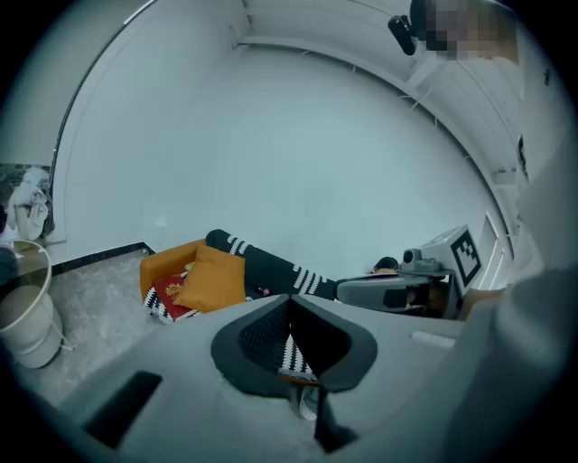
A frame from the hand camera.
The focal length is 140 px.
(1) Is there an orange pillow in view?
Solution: Yes
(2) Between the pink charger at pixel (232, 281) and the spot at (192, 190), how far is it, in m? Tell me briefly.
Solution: I'd need a view that shows the pink charger, and this one doesn't.
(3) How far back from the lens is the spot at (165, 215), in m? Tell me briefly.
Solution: 1.131 meters, roughly.
